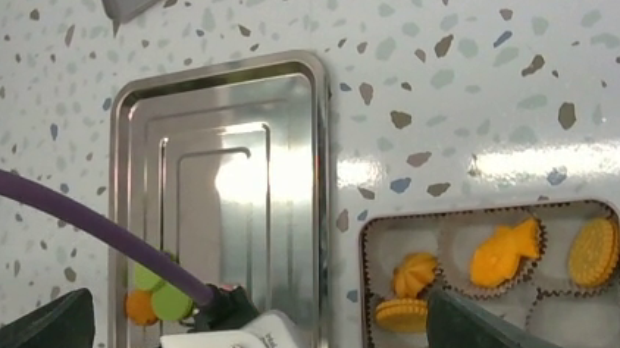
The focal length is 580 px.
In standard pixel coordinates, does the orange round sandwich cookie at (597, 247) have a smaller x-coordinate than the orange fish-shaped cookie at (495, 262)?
no
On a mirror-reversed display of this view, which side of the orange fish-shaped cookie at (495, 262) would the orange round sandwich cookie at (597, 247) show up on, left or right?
left
